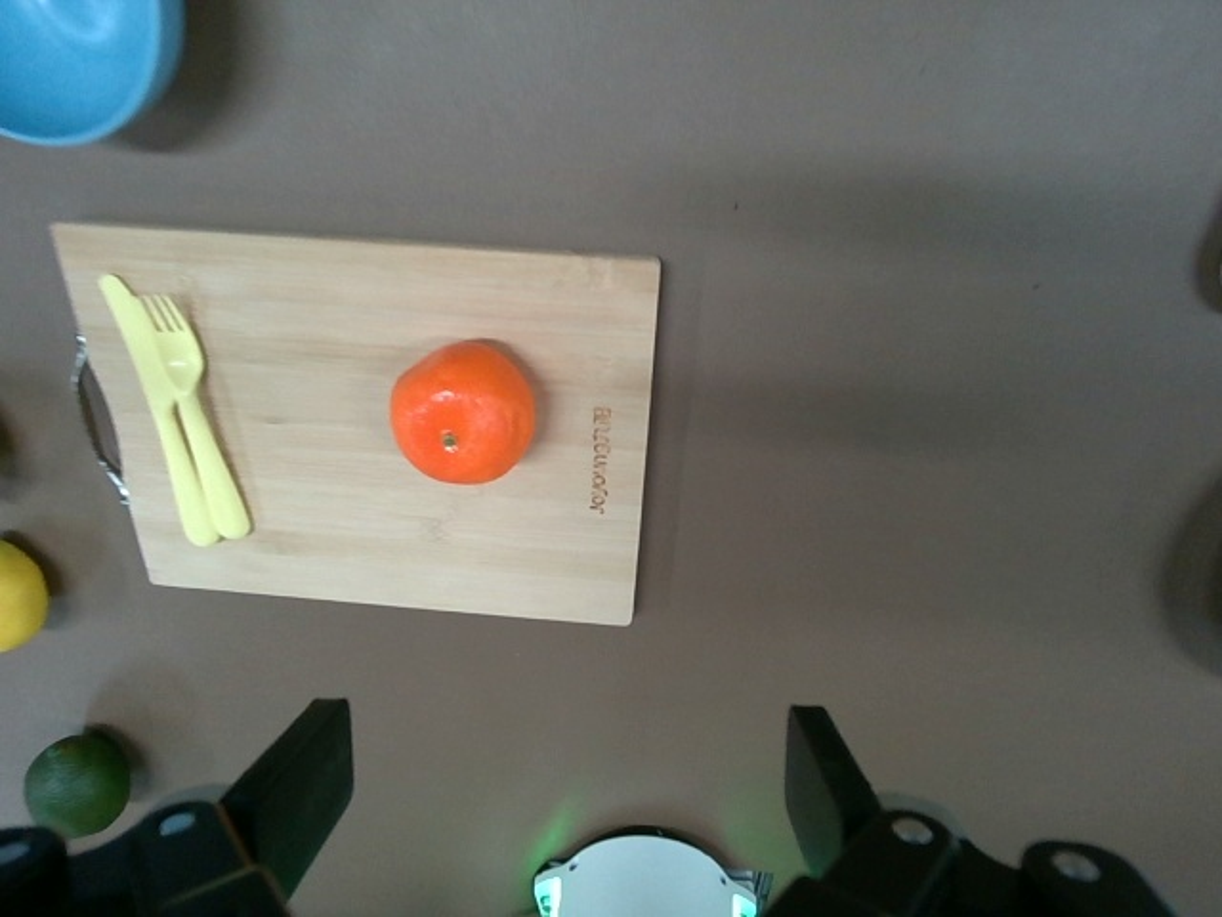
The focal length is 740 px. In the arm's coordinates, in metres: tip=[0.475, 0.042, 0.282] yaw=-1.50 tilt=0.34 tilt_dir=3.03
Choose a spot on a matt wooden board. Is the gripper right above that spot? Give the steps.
Matt wooden board: at (312, 325)
Going straight down, the gripper lands at: (626, 375)
Offset right in the picture ≈ -0.176 m
Offset up in the picture ≈ 0.031 m
Picture right, in the arm's axes = (cos(yaw), sin(yaw)) = (cos(-1.50), sin(-1.50)) = (0.071, -0.997)
Picture up, in the arm's axes = (-sin(yaw), cos(yaw)) = (0.997, 0.071)
Move = offset right × picture right + offset up × picture up = -0.176 × (0.071, -0.997) + 0.031 × (0.997, 0.071) = (0.018, 0.178) m
New position = tip + move = (0.475, 0.042) + (0.018, 0.178) = (0.493, 0.220) m
Distance to move = √(0.018² + 0.178²) = 0.179 m
Lined up (within 0.02 m)? 0.179 ≥ 0.02, so no
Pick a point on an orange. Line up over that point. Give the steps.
Orange: at (464, 402)
Going straight down, the gripper lands at: (626, 375)
Offset right in the picture ≈ -0.078 m
Offset up in the picture ≈ 0.004 m
Picture right, in the arm's axes = (cos(yaw), sin(yaw)) = (cos(-1.50), sin(-1.50)) = (0.071, -0.997)
Picture up, in the arm's axes = (-sin(yaw), cos(yaw)) = (0.997, 0.071)
Move = offset right × picture right + offset up × picture up = -0.078 × (0.071, -0.997) + 0.004 × (0.997, 0.071) = (-0.002, 0.078) m
New position = tip + move = (0.475, 0.042) + (-0.002, 0.078) = (0.473, 0.120) m
Distance to move = √((-0.002)² + 0.078²) = 0.078 m
Already lined up (within 0.02 m)? 0.078 ≥ 0.02, so no
